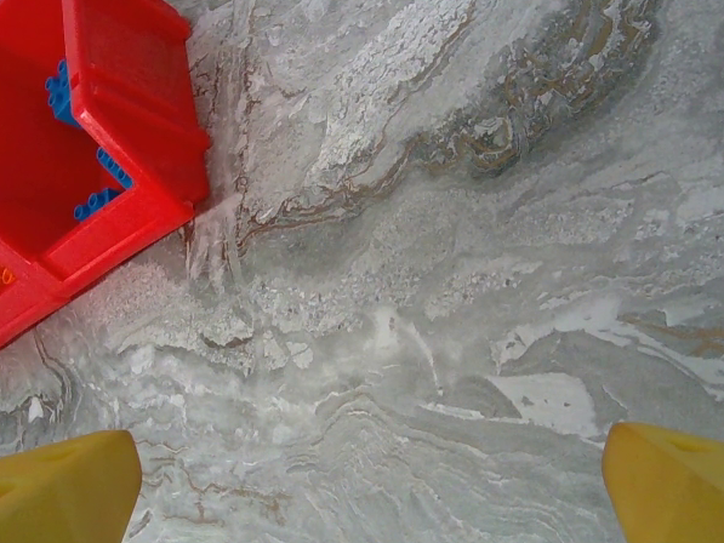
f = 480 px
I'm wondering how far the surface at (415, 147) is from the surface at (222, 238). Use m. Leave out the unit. 0.122
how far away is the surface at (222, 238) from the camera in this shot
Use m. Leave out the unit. 0.263
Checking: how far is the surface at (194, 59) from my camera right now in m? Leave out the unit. 0.304
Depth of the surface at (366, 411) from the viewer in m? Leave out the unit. 0.198
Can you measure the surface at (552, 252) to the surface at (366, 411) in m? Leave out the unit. 0.097
